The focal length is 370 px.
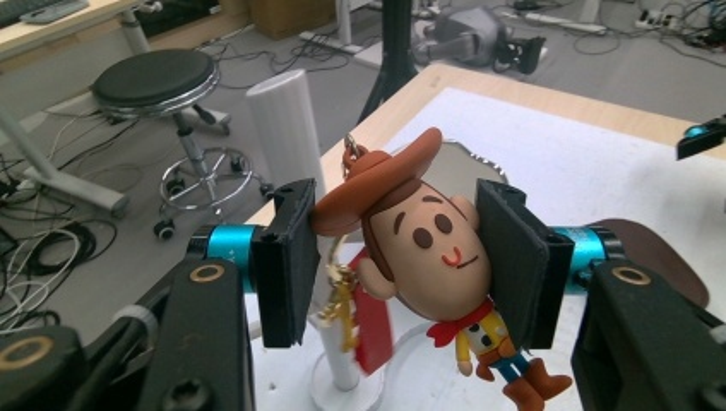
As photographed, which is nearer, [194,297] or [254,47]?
[194,297]

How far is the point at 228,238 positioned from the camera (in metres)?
0.08

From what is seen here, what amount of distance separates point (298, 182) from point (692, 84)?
7.869 ft

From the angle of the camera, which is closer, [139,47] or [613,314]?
[613,314]

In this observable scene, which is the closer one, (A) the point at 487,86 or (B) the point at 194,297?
(B) the point at 194,297

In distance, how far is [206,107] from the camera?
181.3 cm

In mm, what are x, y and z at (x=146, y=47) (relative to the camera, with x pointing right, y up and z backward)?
(-893, 653, -1518)

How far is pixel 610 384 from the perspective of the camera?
65mm

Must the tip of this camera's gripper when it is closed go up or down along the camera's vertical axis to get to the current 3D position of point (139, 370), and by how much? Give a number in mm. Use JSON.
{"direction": "down", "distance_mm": 20}

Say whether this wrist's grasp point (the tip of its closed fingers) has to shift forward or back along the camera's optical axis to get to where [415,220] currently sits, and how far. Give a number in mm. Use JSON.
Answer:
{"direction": "back", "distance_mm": 37}

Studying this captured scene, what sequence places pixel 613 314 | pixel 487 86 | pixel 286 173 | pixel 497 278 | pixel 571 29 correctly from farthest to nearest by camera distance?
1. pixel 571 29
2. pixel 487 86
3. pixel 286 173
4. pixel 497 278
5. pixel 613 314

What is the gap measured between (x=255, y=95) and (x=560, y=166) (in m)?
0.46

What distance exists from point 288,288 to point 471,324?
0.127 feet

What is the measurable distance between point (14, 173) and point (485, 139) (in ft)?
5.87

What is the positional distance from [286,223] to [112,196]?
4.841ft

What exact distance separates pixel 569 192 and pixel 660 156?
15.4cm

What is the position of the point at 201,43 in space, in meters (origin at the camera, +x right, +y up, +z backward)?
(-1.043, 1.043, -2.378)

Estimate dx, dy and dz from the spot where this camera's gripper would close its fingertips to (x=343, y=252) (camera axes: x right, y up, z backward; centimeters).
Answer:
(-2.9, -3.9, -25.8)

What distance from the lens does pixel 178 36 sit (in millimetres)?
2279

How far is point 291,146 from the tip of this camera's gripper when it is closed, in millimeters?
45

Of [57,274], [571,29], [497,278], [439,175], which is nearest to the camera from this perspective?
[497,278]

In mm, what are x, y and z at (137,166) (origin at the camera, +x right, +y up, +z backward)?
(-909, 156, -1490)

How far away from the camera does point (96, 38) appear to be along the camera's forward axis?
4.879ft

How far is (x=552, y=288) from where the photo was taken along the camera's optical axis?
70 millimetres

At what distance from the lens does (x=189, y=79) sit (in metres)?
0.94

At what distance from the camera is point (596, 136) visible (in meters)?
0.51

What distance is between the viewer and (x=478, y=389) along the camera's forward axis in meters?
0.29
